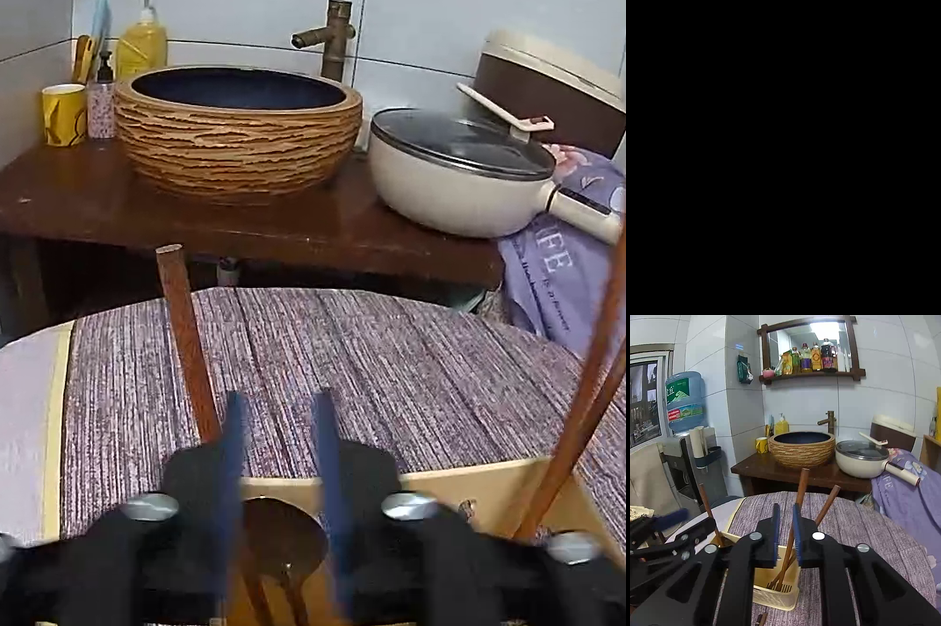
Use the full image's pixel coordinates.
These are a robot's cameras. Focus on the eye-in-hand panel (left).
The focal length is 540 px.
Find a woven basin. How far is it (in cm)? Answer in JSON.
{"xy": [239, 132], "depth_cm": 65.7}
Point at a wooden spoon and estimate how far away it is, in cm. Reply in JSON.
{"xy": [283, 539], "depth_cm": 17.5}
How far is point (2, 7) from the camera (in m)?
0.71
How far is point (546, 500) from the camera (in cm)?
18.1
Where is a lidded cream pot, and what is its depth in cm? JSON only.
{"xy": [459, 171], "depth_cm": 64.6}
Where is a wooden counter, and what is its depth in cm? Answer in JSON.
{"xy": [213, 220], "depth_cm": 70.5}
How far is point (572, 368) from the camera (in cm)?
48.6
